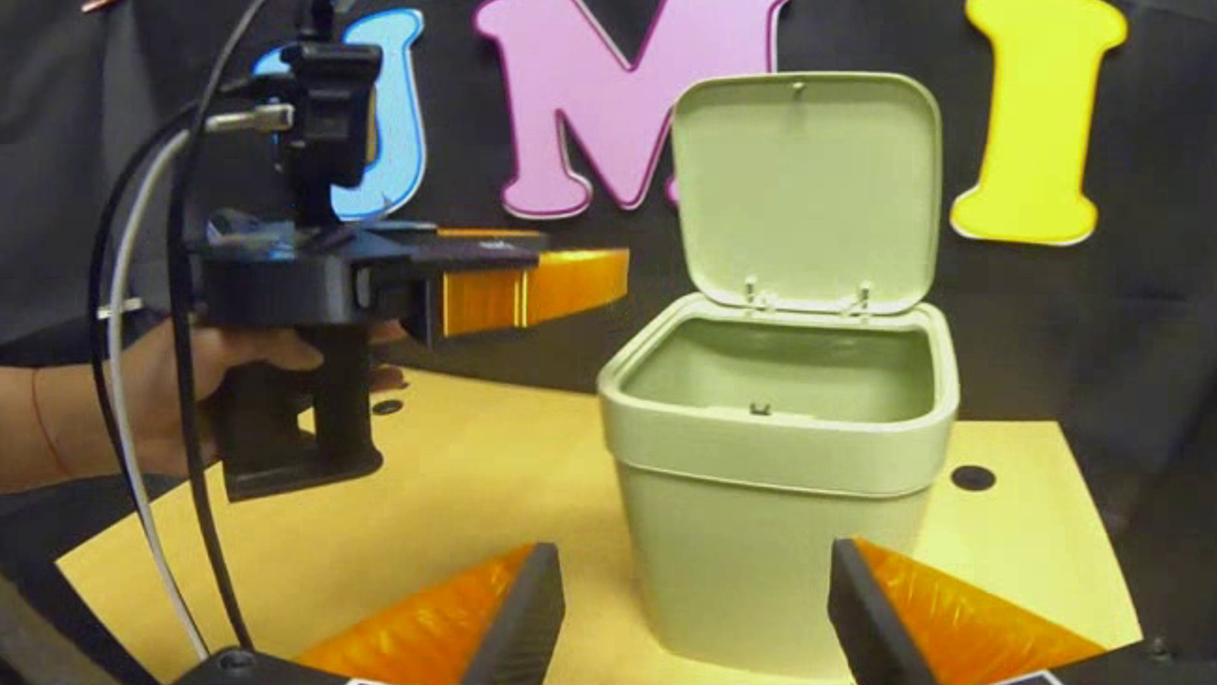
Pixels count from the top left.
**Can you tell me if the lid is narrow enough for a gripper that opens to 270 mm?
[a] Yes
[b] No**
[a]

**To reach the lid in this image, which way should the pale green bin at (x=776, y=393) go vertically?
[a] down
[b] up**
[b]

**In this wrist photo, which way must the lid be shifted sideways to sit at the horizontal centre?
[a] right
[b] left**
[b]

